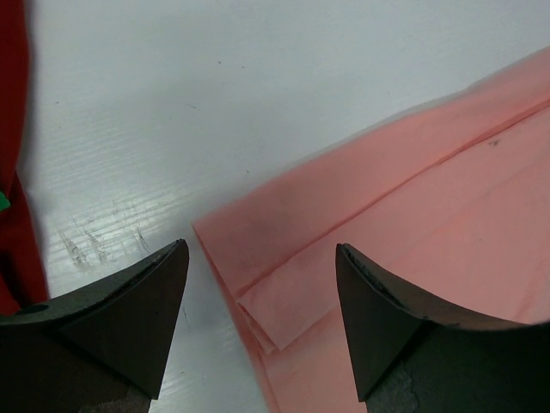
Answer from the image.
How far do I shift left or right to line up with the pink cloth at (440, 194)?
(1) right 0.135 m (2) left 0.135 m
1

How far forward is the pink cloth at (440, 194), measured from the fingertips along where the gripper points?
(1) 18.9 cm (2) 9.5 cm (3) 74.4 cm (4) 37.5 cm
2

